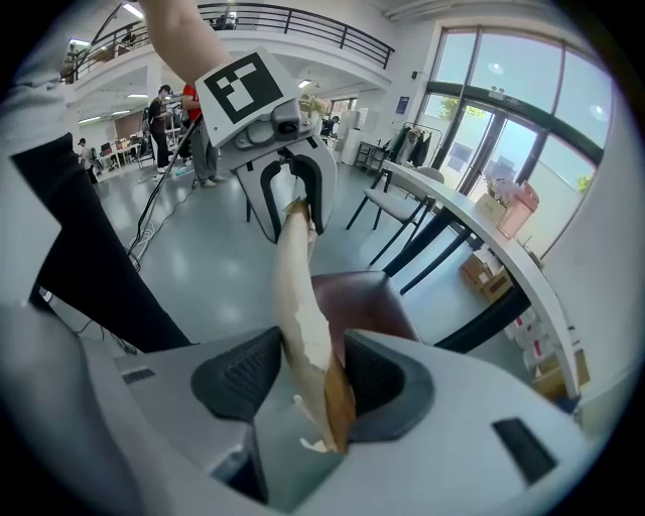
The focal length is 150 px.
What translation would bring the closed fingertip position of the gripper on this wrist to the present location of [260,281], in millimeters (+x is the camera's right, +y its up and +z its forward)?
(-330, -100, 799)

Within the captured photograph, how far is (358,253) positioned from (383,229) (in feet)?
2.044

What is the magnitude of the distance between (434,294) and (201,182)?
2.902 m

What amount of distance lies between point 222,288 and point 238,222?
0.677 meters

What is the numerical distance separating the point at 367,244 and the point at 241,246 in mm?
1083

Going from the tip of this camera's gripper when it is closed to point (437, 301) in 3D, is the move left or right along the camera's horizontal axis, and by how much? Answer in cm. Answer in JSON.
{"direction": "right", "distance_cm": 105.7}

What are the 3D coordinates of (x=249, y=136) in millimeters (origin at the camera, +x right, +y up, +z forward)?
(-65, 120, 121)

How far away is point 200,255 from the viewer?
92.4 cm

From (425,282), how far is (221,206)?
2119 millimetres

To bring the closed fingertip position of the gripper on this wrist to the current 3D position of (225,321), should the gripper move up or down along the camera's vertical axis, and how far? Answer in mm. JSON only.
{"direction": "down", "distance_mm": 286}

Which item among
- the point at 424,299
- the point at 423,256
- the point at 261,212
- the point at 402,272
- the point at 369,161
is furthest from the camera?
the point at 369,161

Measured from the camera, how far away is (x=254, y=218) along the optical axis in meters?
1.332

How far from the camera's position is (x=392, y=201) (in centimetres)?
108.5

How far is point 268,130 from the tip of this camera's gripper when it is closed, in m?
0.184

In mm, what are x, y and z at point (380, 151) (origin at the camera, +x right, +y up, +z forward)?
(1683, 2710, 3273)

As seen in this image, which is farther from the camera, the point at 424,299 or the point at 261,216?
the point at 424,299

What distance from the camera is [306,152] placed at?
0.483ft

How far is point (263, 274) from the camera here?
3.093 feet

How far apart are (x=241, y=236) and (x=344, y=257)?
83.8cm

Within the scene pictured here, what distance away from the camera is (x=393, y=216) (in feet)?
3.089

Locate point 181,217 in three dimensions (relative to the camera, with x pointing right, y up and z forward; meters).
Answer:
(-1.267, 0.380, 1.151)

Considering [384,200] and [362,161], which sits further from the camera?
[362,161]

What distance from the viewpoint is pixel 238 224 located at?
48.44 inches

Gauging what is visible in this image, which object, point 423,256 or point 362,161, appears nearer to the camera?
point 423,256

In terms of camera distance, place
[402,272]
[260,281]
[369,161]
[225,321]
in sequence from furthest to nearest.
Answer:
[369,161]
[402,272]
[260,281]
[225,321]

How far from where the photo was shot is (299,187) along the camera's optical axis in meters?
1.998

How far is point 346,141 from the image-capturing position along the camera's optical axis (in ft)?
12.931
